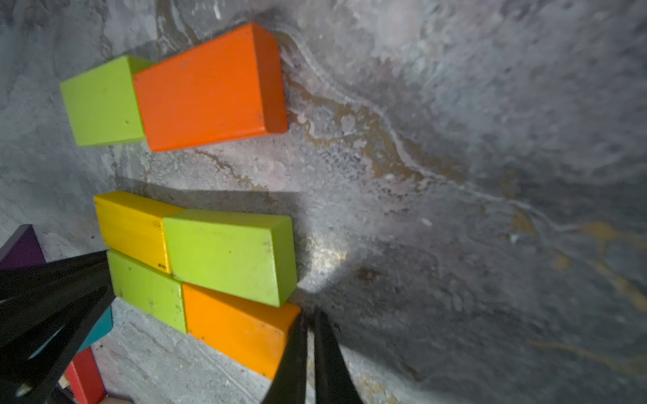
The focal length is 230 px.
### Distance from camera: which is greater, the light orange brick at pixel (238, 333) or the surface at (92, 347)?
surface at (92, 347)

### Checking: how far is the dark orange brick at pixel (206, 87) from my camera right now? Report lengths in inches. Just the number.
2.8

### how far apart the surface at (95, 236) and the dark orange brick at pixel (206, 87)
Report lengths in inches. Just the number.
5.9

